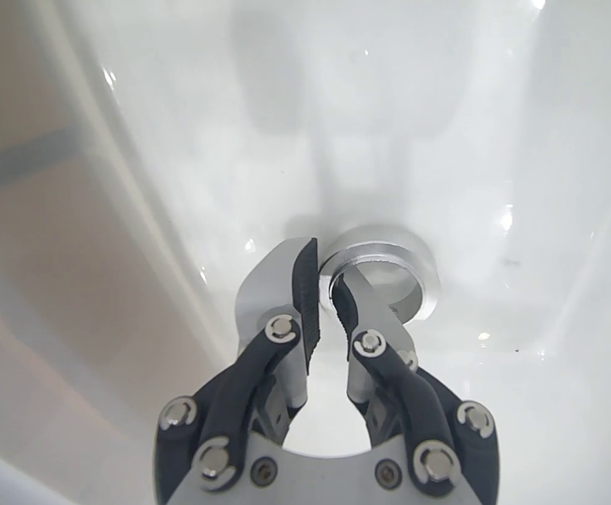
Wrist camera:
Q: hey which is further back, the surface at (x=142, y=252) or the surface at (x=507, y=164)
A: the surface at (x=142, y=252)
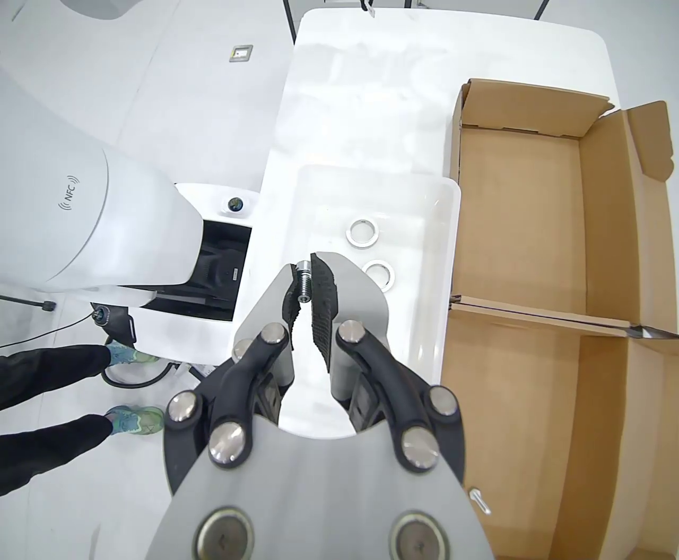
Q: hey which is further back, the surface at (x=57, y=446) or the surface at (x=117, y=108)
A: the surface at (x=117, y=108)
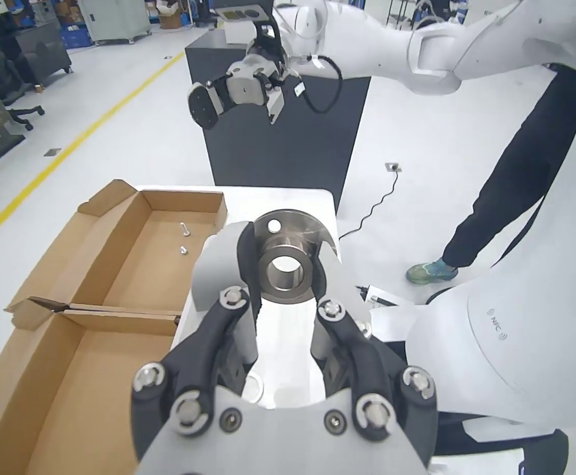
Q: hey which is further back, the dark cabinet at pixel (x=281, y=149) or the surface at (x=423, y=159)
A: the surface at (x=423, y=159)
